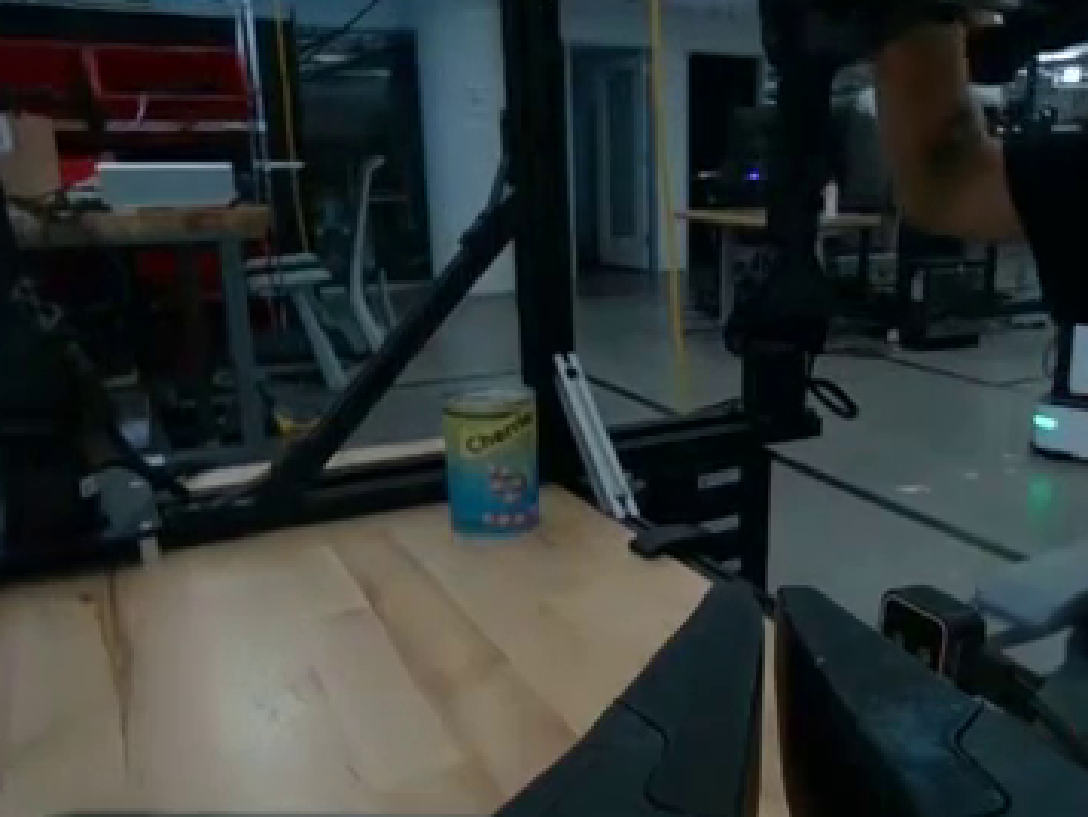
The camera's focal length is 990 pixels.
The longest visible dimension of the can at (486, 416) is 10.2 centimeters.
